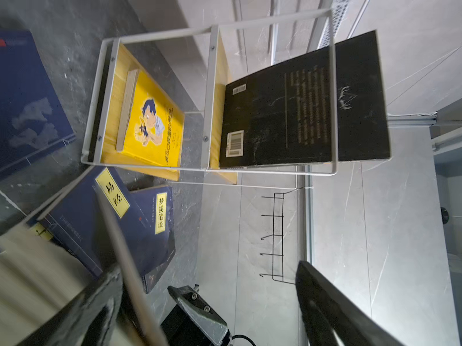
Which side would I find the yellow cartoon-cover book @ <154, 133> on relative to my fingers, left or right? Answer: Left, that's it.
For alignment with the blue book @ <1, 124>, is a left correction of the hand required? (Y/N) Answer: Y
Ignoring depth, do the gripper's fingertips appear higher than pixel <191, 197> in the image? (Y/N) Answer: N.
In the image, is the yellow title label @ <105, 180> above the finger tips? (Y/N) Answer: Y.
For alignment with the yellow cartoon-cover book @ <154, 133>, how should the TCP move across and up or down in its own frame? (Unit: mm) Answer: Aligning the claw with the yellow cartoon-cover book @ <154, 133> in the gripper frame takes 114 mm left and 43 mm down.
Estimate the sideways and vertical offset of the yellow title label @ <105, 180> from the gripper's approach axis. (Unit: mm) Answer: The in-plane displacement from the gripper axis to the yellow title label @ <105, 180> amounts to 175 mm left and 84 mm down.
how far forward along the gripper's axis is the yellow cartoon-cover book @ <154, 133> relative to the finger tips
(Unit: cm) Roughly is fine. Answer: It's 33 cm.
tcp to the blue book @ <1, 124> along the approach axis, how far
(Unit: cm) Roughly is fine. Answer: The blue book @ <1, 124> is 14 cm ahead.
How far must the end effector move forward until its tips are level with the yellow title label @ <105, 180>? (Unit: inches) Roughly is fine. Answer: 9 in ahead.
